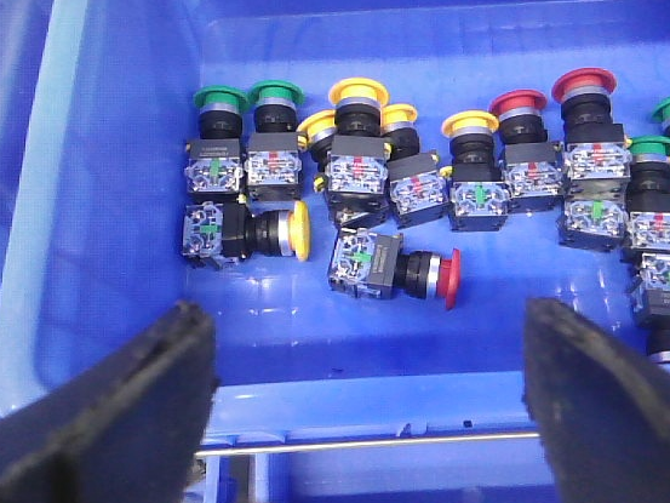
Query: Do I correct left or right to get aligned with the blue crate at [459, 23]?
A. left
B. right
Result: B
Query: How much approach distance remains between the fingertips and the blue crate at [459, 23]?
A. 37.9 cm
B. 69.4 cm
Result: A
